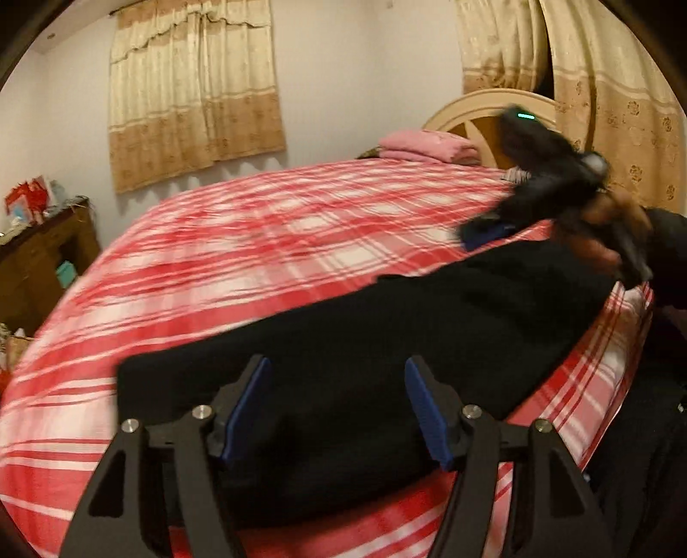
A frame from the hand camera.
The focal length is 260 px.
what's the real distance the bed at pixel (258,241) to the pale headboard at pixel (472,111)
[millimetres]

1656mm

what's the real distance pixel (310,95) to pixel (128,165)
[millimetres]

1621mm

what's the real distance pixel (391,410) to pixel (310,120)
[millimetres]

2375mm

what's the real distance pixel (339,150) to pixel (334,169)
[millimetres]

1273mm

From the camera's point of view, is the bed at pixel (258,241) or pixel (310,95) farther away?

pixel (310,95)

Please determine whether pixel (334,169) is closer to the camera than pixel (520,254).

no

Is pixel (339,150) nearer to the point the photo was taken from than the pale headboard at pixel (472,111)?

no

